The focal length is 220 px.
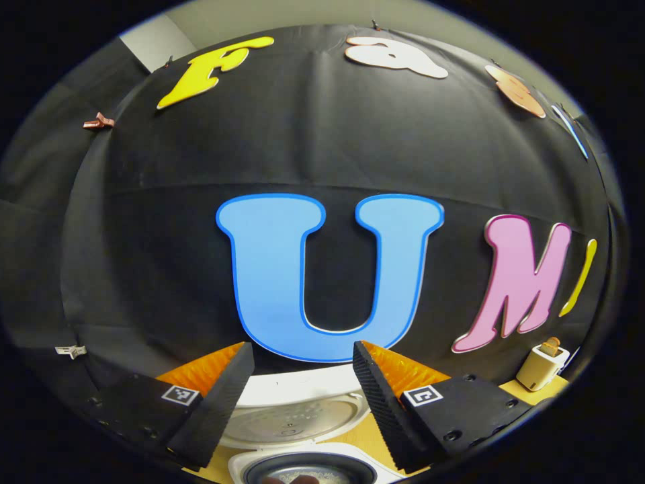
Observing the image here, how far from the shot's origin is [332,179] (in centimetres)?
28.8

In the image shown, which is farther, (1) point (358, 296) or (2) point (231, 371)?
(1) point (358, 296)

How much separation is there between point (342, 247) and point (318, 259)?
38 millimetres

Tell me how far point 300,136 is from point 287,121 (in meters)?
0.041

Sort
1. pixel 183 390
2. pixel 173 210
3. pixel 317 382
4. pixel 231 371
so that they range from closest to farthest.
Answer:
pixel 183 390
pixel 231 371
pixel 317 382
pixel 173 210

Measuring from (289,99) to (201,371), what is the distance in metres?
0.404

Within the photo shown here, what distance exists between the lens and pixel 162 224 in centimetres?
30.5

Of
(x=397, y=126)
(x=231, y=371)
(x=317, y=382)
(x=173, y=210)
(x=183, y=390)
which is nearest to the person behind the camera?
(x=183, y=390)

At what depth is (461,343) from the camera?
30.4cm

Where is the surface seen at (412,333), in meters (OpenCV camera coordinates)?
(0.153, 0.169, 0.306)

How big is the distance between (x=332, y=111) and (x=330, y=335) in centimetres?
39.8

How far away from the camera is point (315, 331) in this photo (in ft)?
1.006

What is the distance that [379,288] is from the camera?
29.8cm

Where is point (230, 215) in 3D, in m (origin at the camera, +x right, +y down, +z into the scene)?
(-0.136, -0.045, 0.295)

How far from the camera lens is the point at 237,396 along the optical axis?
0.088 meters

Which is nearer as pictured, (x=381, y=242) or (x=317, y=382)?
(x=317, y=382)

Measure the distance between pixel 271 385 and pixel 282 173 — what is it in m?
0.297

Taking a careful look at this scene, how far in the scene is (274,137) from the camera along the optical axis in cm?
28.7

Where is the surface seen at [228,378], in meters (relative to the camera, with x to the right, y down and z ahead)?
(-0.048, 0.082, 0.085)

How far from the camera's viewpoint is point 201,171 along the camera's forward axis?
0.294 m

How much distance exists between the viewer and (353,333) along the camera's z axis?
0.998 ft

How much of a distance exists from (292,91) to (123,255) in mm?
505

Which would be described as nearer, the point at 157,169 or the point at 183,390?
the point at 183,390
